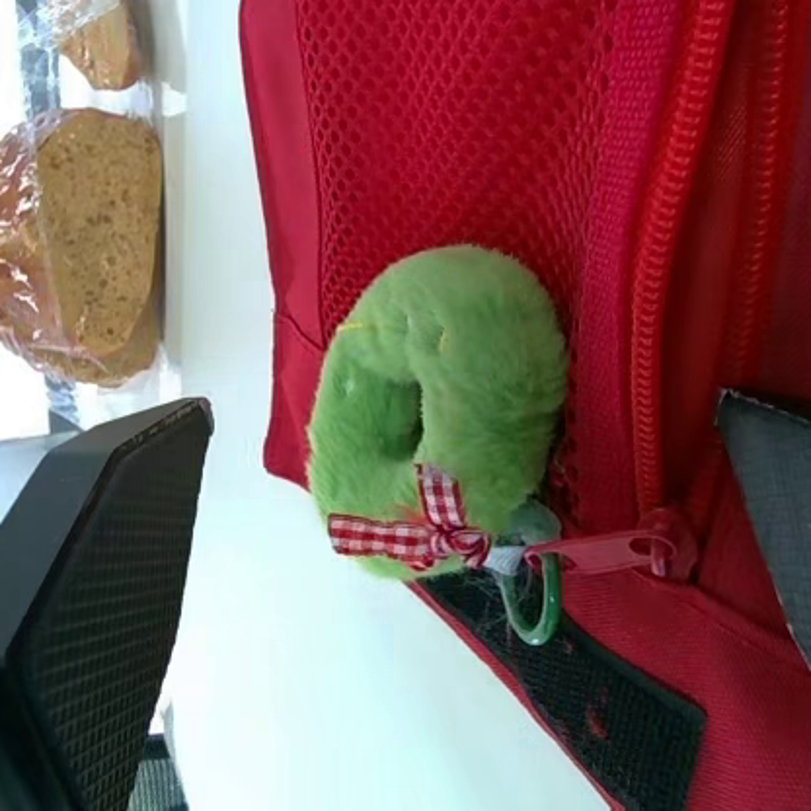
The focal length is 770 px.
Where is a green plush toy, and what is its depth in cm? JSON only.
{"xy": [443, 381], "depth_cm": 10.6}
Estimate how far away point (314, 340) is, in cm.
17.9
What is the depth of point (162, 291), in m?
0.368
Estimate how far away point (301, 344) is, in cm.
18.7
